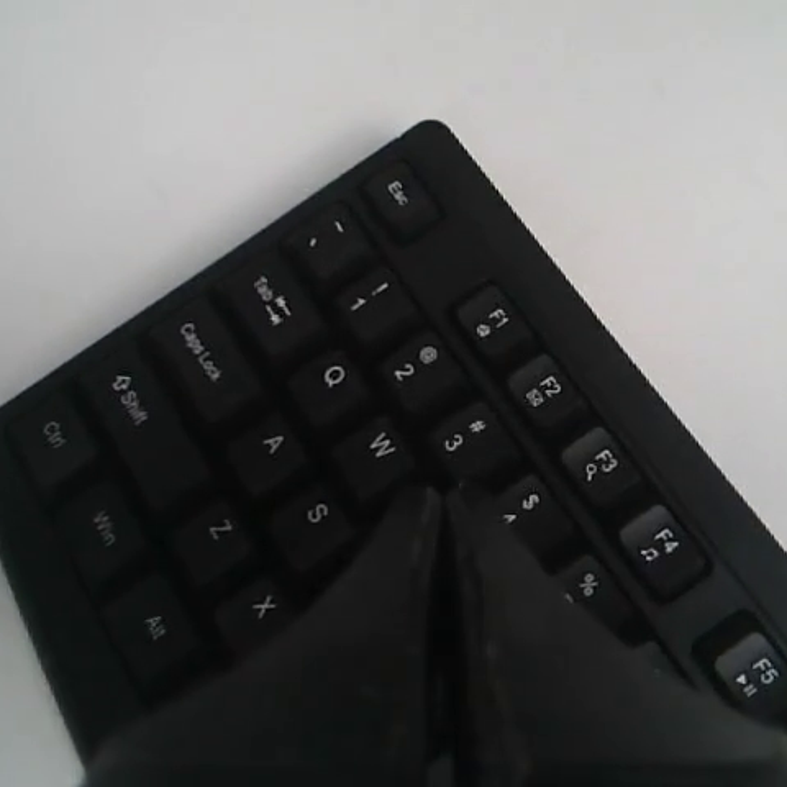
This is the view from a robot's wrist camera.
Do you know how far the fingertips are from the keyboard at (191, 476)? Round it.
0.08 m.
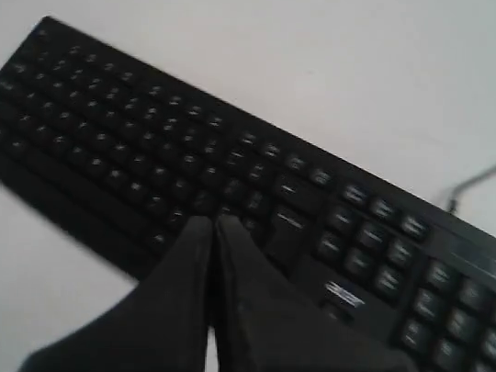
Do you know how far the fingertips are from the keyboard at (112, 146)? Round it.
0.24 m.
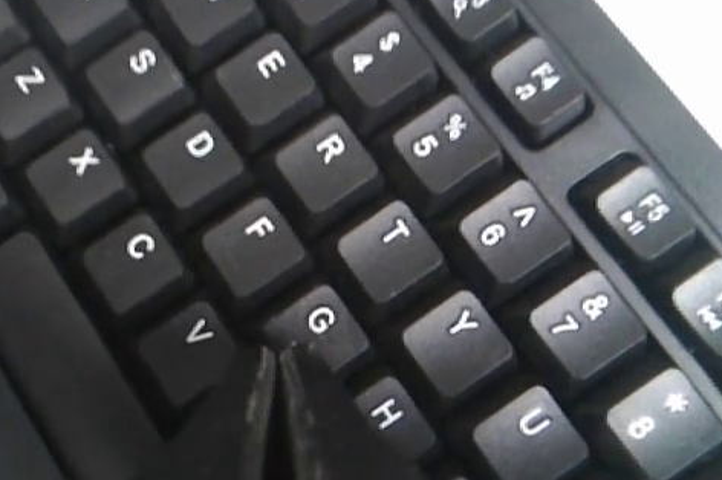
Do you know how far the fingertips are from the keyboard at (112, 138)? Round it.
0.06 m.
